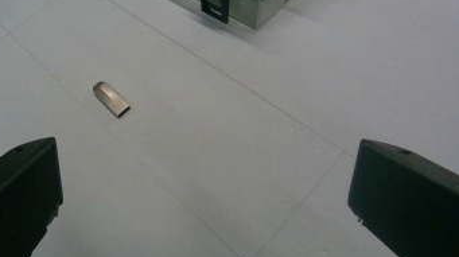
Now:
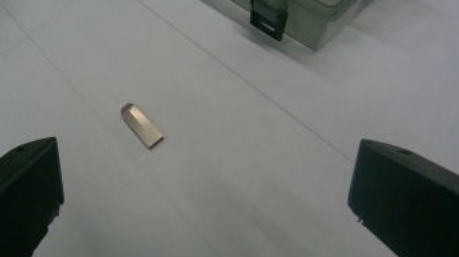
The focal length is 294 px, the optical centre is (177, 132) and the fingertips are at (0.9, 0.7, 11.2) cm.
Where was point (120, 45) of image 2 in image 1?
[91, 35]
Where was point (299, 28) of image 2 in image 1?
[240, 11]
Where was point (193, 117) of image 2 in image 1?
[155, 89]
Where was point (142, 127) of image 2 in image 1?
[111, 100]
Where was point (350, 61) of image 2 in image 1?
[284, 36]
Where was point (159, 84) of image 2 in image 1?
[126, 64]
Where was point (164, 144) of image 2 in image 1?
[131, 113]
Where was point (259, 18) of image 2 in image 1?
[208, 5]
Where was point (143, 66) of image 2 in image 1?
[112, 51]
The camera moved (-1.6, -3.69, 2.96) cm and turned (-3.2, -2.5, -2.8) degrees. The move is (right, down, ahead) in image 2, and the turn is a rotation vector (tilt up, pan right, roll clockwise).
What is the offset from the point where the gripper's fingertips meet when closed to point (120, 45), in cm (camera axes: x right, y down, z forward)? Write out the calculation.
Match in image 1: (91, 35)
Lens distortion: small
With the camera's turn undone = (91, 35) rotated by (3.2, 2.5, 2.8) degrees = (108, 14)
Parallax in y = 14 - 45 = -31 px
Pixels from centre = 14 - 132 = -118 px
Depth = (focal length * move down - pixels from centre * move ahead) / parallax = (294 * (-3.69) - (-118) * 2.96) / (-31) = (-1084.86 - (-349.28)) / (-31) = -735.58 / (-31) = 23.7 cm
Right of the camera = (x - centre x) * depth / focal length = (120 - 177) * 23.7 / 294 = -4.6 cm
Down from the camera = (y - centre y) * depth / focal length = (45 - 132) * 23.7 / 294 = -7.0 cm
From the fingertips = (right, down, depth) - fingertips = (-4.6, -7.0, 23.7) - (0.9, 0.7, 11.2) = (-5.5, -7.7, 12.5) cm
Would closing now pinch that exact spot? no
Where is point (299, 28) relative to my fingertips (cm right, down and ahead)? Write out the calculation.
Match in image 1: (240, 11)
Lens distortion: small
With the camera's turn undone = (240, 11) rotated by (3.2, 2.5, 2.8) degrees = (262, -6)
Parallax in x = 262 - 299 = -37 px
Pixels from centre = 262 - 177 = 85 px
Depth = (focal length * move right - pixels from centre * move ahead) / parallax = (294 * (-1.6) - 85 * 2.96) / (-37) = (-470.4 - 251.6) / (-37) = -722 / (-37) = 19.5 cm
Right of the camera = (x - centre x) * depth / focal length = (299 - 177) * 19.5 / 294 = 8.1 cm
Down from the camera = (y - centre y) * depth / focal length = (28 - 132) * 19.5 / 294 = -6.9 cm
From the fingertips = (right, down, depth) - fingertips = (8.1, -6.9, 19.5) - (0.9, 0.7, 11.2) = (7.2, -7.6, 8.3) cm
Would closing now pinch that exact spot? no
